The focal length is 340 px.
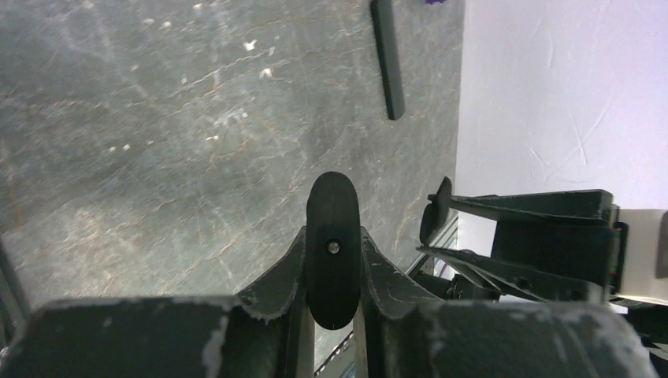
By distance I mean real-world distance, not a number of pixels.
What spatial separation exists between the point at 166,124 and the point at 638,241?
1.025 feet

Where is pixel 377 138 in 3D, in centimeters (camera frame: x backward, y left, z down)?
(-44.7, -5.0, -6.7)

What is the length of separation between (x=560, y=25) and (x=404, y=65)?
15.64 inches

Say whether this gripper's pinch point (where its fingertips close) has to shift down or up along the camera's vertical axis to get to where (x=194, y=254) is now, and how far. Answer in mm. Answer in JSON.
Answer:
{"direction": "down", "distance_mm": 27}

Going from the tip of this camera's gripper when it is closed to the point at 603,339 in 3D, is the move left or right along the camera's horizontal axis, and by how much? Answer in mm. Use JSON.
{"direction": "right", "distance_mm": 27}

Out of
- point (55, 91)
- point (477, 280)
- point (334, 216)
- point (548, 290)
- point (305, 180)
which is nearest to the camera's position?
point (334, 216)

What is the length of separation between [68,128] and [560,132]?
31.46 inches

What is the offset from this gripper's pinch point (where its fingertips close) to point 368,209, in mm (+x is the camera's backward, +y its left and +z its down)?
(-302, -40, 8)

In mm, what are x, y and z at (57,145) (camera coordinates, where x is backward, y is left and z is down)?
(-165, 139, -22)

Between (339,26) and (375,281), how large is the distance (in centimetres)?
32.1

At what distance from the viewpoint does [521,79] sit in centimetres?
70.9

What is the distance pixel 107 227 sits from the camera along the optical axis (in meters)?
0.19

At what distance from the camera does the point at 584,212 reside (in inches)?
9.10

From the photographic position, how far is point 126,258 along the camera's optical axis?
0.20m

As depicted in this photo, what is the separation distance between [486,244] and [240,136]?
30.08 inches

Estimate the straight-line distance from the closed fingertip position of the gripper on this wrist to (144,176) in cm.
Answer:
13.0

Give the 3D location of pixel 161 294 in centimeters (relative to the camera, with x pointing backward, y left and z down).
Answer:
(-22.2, 11.7, 6.8)

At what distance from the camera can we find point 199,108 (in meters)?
0.23

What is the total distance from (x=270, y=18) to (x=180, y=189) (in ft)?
0.49

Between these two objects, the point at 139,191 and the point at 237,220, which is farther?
the point at 237,220

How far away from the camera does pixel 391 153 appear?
0.49 meters

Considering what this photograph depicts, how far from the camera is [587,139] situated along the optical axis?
677 mm

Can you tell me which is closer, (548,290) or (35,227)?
(35,227)

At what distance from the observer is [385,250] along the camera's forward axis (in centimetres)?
51.5

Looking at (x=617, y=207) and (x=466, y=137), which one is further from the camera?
(x=466, y=137)

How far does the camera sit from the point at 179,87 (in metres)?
0.21

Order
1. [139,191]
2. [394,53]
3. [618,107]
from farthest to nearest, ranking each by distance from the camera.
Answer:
1. [618,107]
2. [394,53]
3. [139,191]
